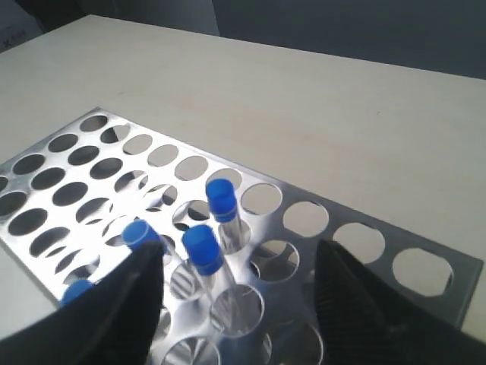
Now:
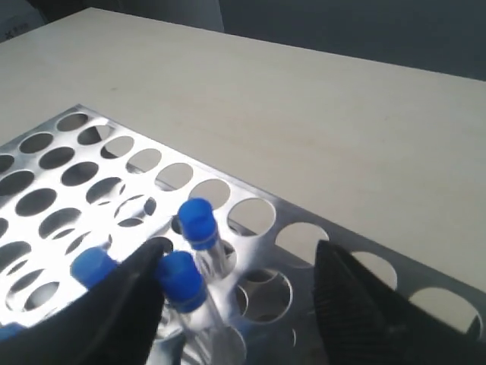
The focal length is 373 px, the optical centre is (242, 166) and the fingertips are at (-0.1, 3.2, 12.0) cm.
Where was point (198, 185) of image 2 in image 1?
[213, 174]
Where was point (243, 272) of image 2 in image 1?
[257, 243]
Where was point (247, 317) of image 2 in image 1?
[262, 279]
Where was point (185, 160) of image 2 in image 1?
[200, 153]
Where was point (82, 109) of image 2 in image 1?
[101, 111]
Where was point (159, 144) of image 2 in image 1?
[175, 141]
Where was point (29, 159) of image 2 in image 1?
[58, 157]
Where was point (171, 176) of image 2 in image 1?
[188, 167]
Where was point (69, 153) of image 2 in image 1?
[94, 151]
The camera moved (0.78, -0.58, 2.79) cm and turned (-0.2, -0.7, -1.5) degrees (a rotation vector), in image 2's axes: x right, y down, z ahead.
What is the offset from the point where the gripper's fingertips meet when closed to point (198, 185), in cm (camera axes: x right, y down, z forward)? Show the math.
In image 1: (213, 174)
Lens distortion: small
Corrected for the turn = (213, 174) rotated by (0.2, 0.7, 1.5) degrees = (217, 172)
Shift in x = 217 - 198 = 19 px
Pixels from centre = 217 - 242 = -25 px
Depth = (focal length · move right - pixels from centre · move ahead) / shift = (373 · 0.78 - (-25) · 2.79) / 19 = (290.94 - (-69.75)) / 19 = 360.69 / 19 = 19.0 cm
Right of the camera = (x - centre x) · depth / focal length = (198 - 242) · 19.0 / 373 = -2.2 cm
Down from the camera = (y - centre y) · depth / focal length = (185 - 166) · 19.0 / 373 = 1.0 cm
Offset = (right, down, depth) - fingertips = (-2.2, 1.0, 19.0) - (-0.1, 3.2, 12.0) = (-2.1, -2.2, 7.0) cm
Between the fingers? no
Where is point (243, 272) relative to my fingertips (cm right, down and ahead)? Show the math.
In image 1: (257, 243)
Lens distortion: small
Corrected for the turn = (257, 243) rotated by (0.2, 0.7, 1.5) degrees = (260, 242)
Shift in y = 242 - 272 = -30 px
Pixels from centre = 242 - 166 = 76 px
Depth = (focal length · move down - pixels from centre · move ahead) / shift = (373 · (-0.58) - 76 · 2.79) / (-30) = (-216.34 - 212.04) / (-30) = -428.38 / (-30) = 14.3 cm
Right of the camera = (x - centre x) · depth / focal length = (243 - 242) · 14.3 / 373 = 0.0 cm
Down from the camera = (y - centre y) · depth / focal length = (272 - 166) · 14.3 / 373 = 4.1 cm
Offset = (right, down, depth) - fingertips = (0.0, 4.1, 14.3) - (-0.1, 3.2, 12.0) = (0.1, 0.9, 2.3) cm
Between the fingers? no
